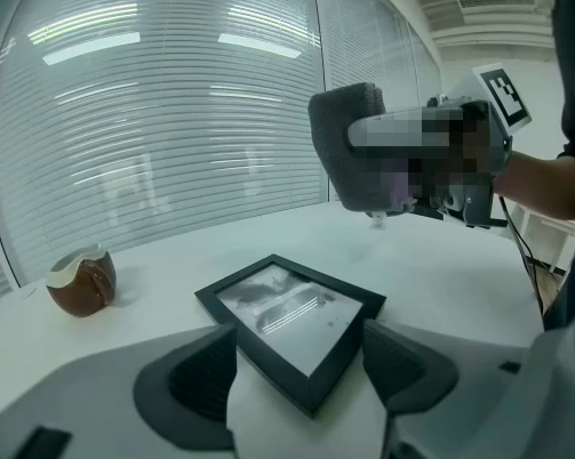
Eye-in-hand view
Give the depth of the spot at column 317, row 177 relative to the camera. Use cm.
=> The spot at column 317, row 177 is at a depth of 64.5 cm.
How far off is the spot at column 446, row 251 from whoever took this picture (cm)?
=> Relative to the camera, the spot at column 446, row 251 sits at a depth of 21.7 cm.
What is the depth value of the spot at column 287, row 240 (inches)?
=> From where the picture was taken, the spot at column 287, row 240 is about 12.7 in away.
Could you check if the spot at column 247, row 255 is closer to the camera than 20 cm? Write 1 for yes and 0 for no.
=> 0
